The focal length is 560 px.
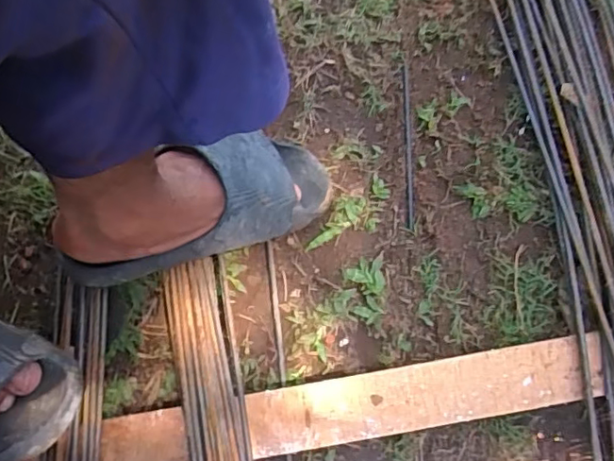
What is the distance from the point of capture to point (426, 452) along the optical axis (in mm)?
521

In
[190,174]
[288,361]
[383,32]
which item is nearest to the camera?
[190,174]

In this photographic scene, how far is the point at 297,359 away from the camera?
1.802ft

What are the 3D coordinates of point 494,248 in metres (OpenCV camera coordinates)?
(0.189, 0.019, 0.569)

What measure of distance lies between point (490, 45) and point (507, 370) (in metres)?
0.345

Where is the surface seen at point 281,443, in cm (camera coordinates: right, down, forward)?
(-2.3, 18.8, 49.9)

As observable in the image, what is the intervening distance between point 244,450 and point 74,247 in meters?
0.229

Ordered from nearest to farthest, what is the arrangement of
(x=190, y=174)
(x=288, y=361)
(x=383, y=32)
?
(x=190, y=174)
(x=288, y=361)
(x=383, y=32)

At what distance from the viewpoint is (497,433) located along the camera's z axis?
1.712 feet

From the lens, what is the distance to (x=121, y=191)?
400 mm

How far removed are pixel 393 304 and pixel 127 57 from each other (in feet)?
1.277

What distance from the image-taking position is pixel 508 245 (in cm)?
56.8

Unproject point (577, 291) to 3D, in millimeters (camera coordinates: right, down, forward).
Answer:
(252, 57, 526)

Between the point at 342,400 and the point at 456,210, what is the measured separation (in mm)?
225

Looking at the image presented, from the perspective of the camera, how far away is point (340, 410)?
0.502 metres

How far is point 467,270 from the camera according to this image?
565 mm

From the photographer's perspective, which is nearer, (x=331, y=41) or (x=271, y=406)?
(x=271, y=406)

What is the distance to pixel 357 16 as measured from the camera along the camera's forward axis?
0.623 m

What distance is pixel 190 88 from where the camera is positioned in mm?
293

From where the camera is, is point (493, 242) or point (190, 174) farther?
point (493, 242)

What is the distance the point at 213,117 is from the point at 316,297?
284 mm

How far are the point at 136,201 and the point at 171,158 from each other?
93 millimetres

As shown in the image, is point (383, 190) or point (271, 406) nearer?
point (271, 406)
